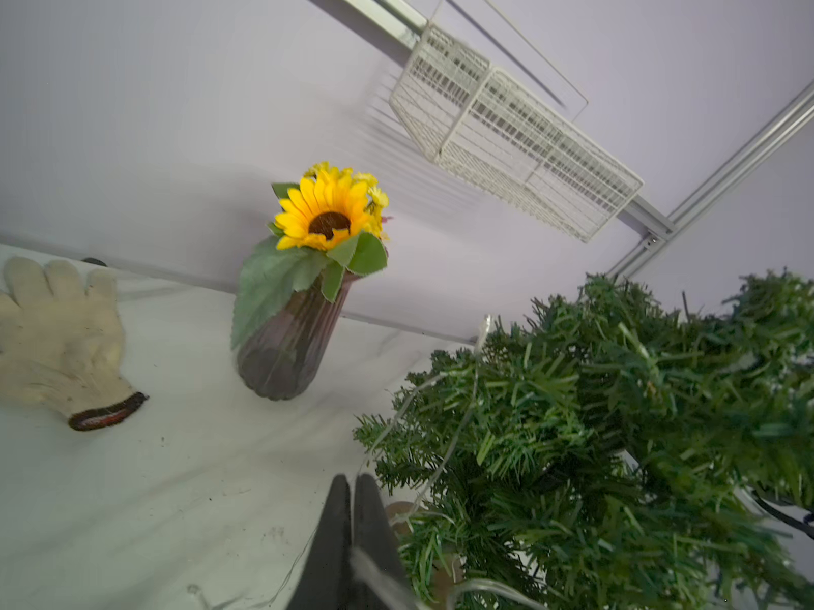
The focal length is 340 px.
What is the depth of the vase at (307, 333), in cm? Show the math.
True span: about 16.1 cm
Edges: (251, 389), (347, 294)
Span in the image = sqrt((347 - 251)^2 + (389 - 294)^2) = 135 px
Distance = focal length * true span / span in the image = 340 * 16.1 / 135 = 40.5 cm
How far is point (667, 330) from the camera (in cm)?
19.4
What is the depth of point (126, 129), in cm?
38.4
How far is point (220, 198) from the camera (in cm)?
45.9
